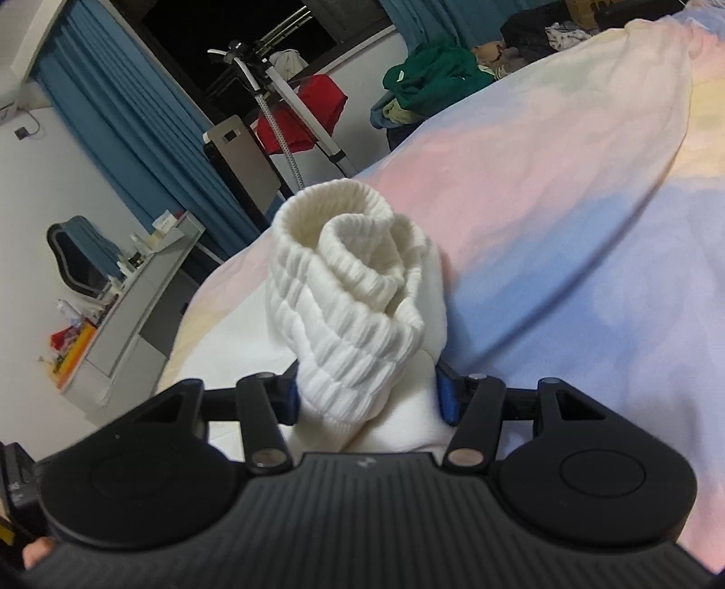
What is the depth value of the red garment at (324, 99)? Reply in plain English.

From the lens, the red garment at (324, 99) is about 1.23 metres away.

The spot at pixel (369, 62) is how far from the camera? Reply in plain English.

Looking through the camera, the spot at pixel (369, 62) is about 1.42 metres away.

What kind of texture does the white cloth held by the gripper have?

It has a ribbed, knitted texture.

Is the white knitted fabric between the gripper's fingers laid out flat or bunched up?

It is bunched up into a folded lump.

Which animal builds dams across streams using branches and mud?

The beaver.

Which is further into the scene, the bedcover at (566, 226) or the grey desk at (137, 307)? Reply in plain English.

Out of the bedcover at (566, 226) and the grey desk at (137, 307), the one further from the camera is the grey desk.

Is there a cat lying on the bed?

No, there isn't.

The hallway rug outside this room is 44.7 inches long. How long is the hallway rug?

The hallway rug is 44.7 inches long.

